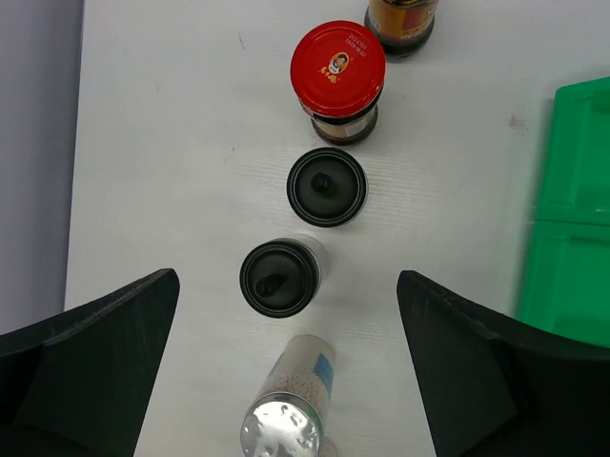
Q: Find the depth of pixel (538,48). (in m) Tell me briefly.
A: Looks like 0.36 m.
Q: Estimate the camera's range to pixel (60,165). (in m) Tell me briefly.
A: Somewhere near 0.45 m.
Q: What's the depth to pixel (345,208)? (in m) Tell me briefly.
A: 0.28 m, roughly.
